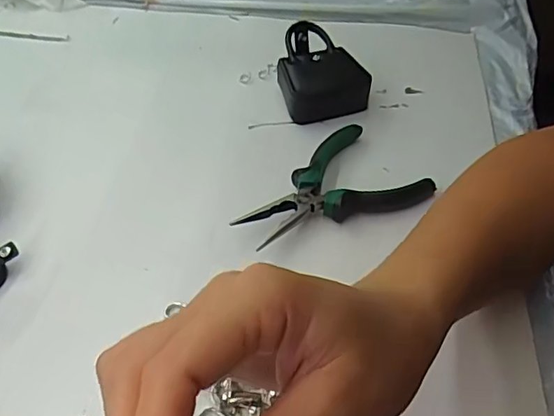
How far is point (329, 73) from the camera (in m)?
0.477
